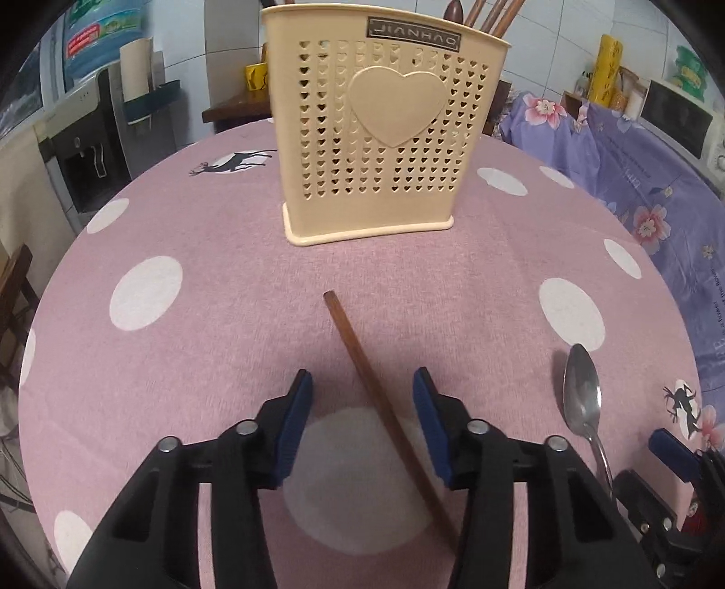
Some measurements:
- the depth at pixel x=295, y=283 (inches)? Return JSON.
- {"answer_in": 6.5}
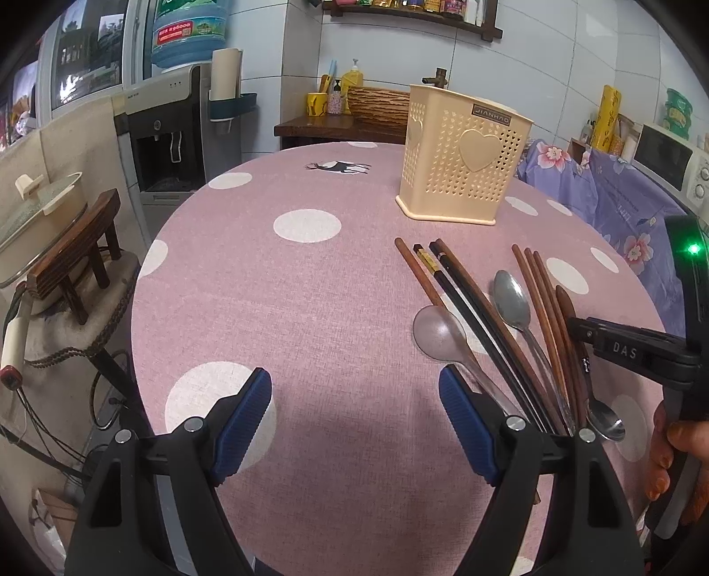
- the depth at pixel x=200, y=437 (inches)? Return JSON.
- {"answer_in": 2.5}
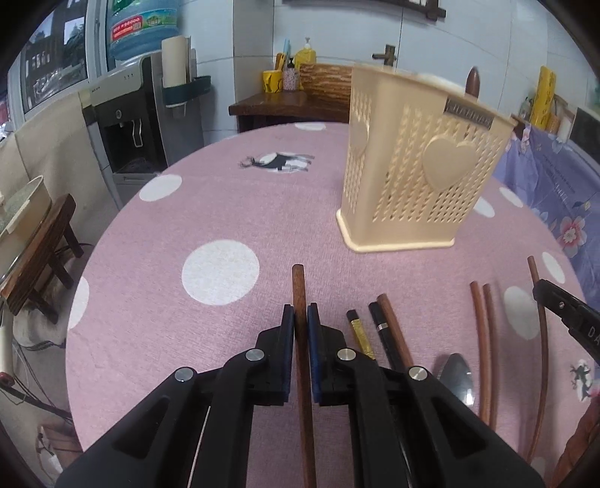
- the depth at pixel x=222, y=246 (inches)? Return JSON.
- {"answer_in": 8.1}
